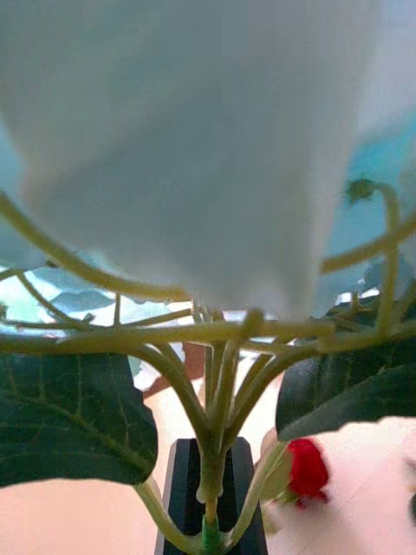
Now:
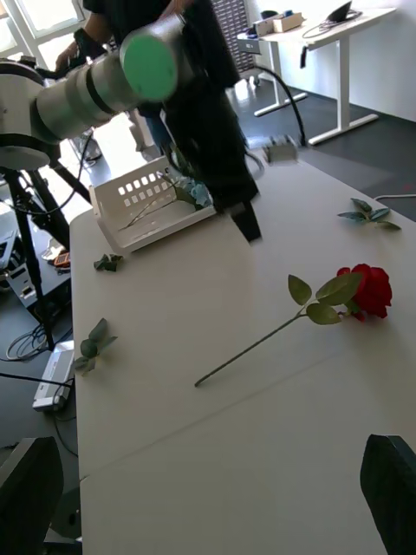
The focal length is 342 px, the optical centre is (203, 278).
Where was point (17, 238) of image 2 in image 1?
out of view
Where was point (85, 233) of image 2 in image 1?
out of view
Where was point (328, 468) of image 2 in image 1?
out of view
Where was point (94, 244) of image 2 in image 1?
out of view
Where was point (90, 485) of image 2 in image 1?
out of view
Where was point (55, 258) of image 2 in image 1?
out of view
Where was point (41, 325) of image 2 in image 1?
out of view
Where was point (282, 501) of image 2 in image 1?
out of view
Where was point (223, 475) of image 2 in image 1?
out of view
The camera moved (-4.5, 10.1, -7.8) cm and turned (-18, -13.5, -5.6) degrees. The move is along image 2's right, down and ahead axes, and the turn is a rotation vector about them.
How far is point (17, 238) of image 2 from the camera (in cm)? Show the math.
Match in image 1: out of view, so can't triangulate
Depth by eye ≈ 257.2 cm
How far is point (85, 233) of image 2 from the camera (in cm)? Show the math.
Match in image 1: out of view, so can't triangulate
Depth by eye ≈ 103.2 cm
